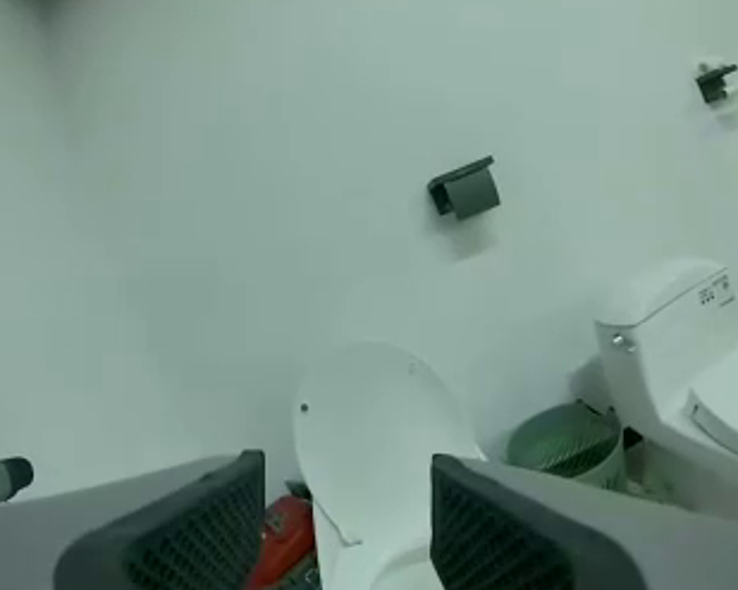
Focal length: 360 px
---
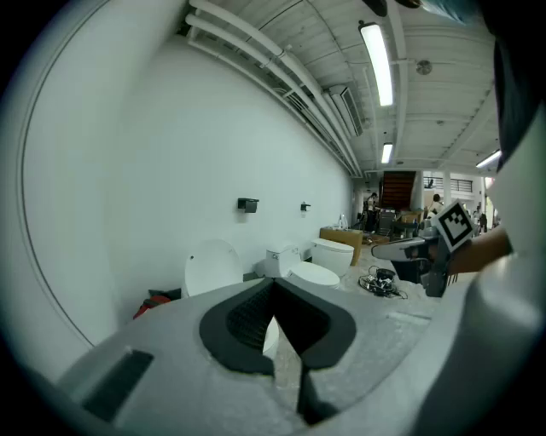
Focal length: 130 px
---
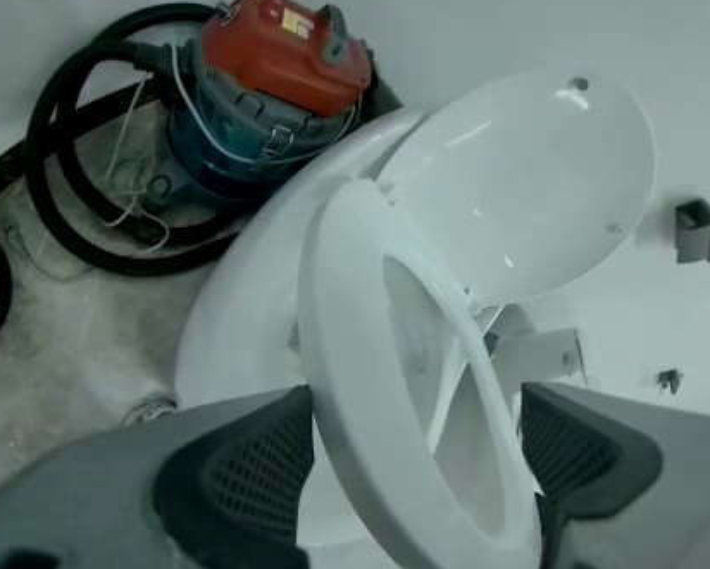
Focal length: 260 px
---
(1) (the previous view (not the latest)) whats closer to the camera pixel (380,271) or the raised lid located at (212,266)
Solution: The raised lid located at (212,266)
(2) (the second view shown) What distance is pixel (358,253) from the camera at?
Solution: 228 cm
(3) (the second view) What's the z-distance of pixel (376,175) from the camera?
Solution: 478 cm
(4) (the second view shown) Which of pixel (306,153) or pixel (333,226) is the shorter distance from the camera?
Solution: Pixel (306,153)
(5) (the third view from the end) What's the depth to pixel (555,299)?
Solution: 107 cm
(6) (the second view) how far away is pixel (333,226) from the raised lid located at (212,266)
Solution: 269 cm
